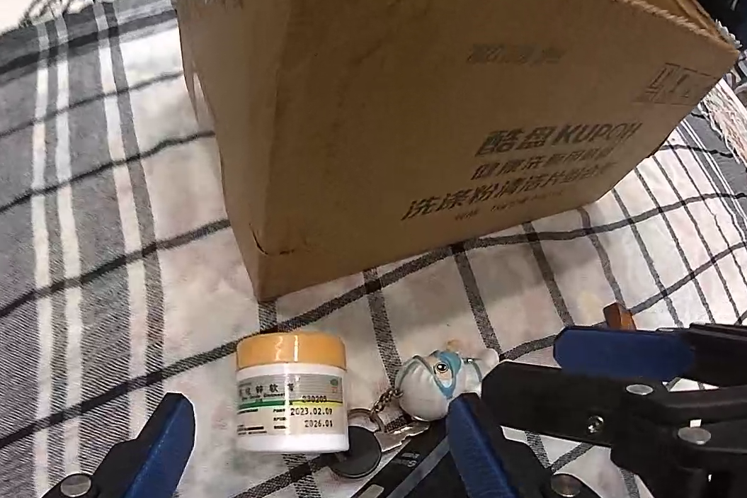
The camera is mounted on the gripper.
The vector from the small white cylinder at (288, 376) to the cardboard box at (422, 53) has a length of 10 cm.
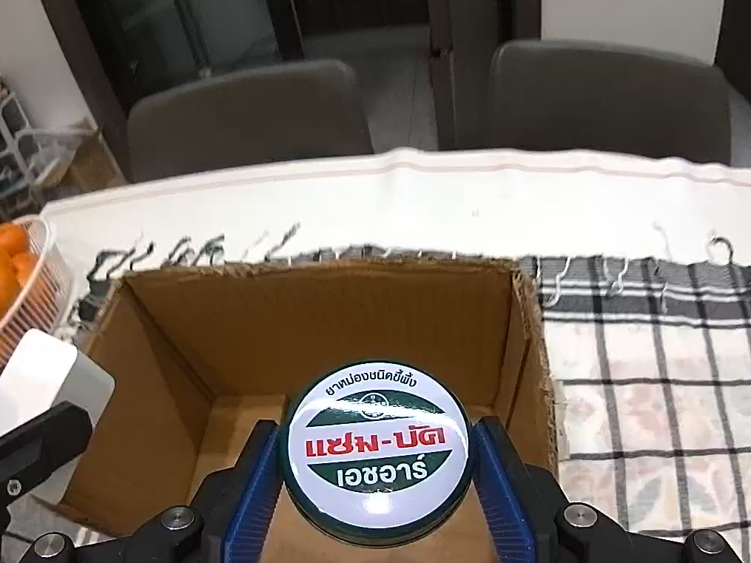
The vector from the checked cloth at (708, 391) to the round green-and-white tin at (375, 444) has a length of 33 cm.
